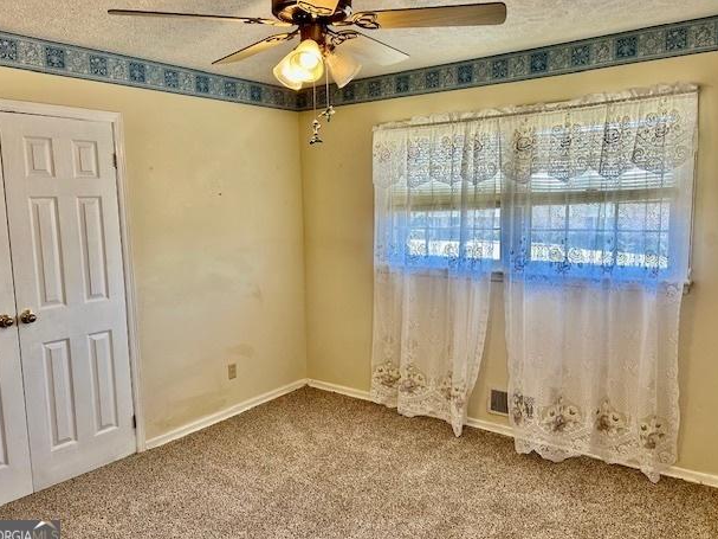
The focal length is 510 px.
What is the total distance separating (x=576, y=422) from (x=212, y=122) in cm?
295

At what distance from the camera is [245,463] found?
2999 millimetres

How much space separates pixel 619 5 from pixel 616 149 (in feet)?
2.33

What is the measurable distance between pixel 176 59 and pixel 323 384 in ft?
8.59

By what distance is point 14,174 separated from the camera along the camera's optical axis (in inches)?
99.7

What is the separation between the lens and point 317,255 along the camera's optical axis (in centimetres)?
411

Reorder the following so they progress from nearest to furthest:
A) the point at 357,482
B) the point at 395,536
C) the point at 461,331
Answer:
the point at 395,536 < the point at 357,482 < the point at 461,331

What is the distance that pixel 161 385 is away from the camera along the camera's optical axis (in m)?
3.26

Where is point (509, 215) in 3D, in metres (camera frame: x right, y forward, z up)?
(0.91, 3.09, 0.33)

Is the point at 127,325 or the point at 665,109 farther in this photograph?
the point at 127,325

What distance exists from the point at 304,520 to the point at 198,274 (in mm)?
1731

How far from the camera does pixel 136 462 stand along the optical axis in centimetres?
303

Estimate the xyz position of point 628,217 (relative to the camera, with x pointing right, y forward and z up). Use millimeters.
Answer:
(1417, 2694, 274)

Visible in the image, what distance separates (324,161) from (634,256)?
7.39 ft

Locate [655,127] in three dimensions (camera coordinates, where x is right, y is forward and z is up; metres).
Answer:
(1.50, 2.59, 0.72)

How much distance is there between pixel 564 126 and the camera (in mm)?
2834

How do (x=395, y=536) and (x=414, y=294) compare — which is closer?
(x=395, y=536)

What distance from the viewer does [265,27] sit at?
255 cm

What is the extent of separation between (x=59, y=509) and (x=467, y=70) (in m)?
3.34

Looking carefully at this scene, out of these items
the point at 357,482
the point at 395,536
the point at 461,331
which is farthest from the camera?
the point at 461,331

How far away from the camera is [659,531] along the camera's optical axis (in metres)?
2.35

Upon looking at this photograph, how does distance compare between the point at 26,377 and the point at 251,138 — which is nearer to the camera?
the point at 26,377

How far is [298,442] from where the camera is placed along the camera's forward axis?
3260 mm
